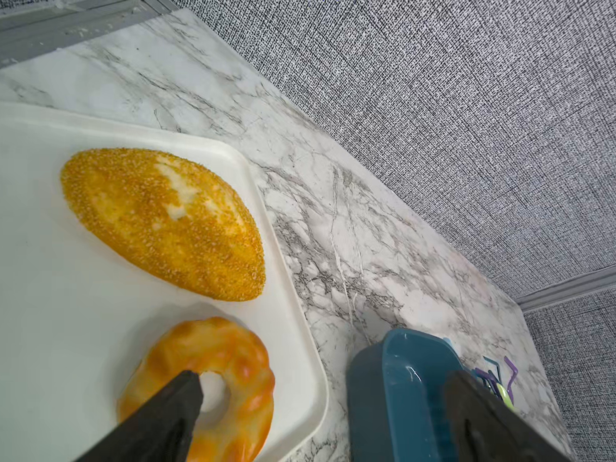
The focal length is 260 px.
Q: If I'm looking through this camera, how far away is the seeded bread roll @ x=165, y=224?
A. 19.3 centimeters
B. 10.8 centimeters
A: A
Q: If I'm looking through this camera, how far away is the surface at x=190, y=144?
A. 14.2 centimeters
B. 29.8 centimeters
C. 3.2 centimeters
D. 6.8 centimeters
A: B
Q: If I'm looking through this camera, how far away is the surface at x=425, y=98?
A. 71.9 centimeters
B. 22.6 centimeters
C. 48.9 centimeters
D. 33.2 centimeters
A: C
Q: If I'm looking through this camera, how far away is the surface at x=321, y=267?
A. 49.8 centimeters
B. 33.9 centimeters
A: B
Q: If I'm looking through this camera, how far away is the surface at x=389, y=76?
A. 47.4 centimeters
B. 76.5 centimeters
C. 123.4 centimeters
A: A
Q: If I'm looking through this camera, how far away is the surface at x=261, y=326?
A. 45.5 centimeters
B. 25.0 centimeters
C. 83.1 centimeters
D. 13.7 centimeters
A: B
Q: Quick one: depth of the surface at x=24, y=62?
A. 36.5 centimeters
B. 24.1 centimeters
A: B
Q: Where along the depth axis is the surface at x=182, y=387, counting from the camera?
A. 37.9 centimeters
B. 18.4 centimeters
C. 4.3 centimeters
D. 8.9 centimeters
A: D
